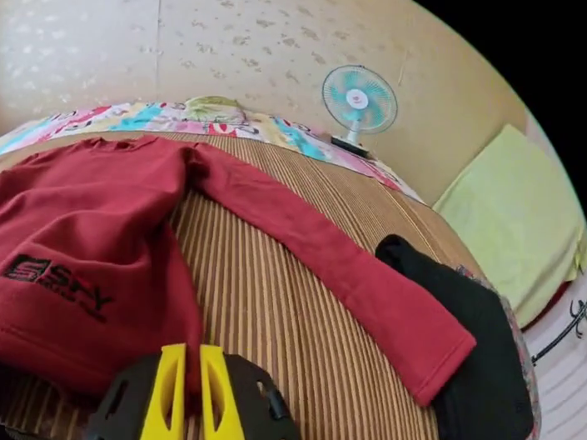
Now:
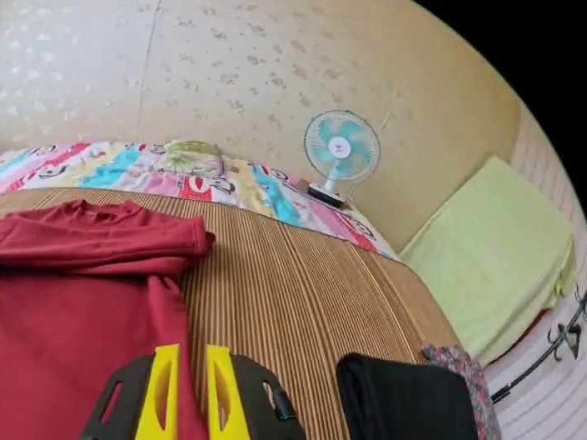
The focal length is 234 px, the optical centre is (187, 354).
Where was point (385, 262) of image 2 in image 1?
[414, 202]
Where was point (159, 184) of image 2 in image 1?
[185, 127]
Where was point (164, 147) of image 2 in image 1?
[185, 104]
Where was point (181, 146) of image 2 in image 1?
[201, 100]
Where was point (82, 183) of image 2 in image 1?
[109, 129]
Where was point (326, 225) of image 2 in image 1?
[353, 165]
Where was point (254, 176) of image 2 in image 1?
[276, 126]
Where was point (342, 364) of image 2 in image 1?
[380, 249]
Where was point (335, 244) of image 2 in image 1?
[363, 179]
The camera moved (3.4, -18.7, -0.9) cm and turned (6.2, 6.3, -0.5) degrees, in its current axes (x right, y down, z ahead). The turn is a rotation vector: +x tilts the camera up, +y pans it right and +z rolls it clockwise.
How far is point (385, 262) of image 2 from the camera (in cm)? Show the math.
In image 1: (414, 202)
Lens distortion: too large to triangulate
Depth by eye ≈ 84.3 cm
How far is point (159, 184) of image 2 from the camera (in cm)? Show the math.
In image 1: (185, 127)
Lens distortion: too large to triangulate
Depth by eye ≈ 89.7 cm
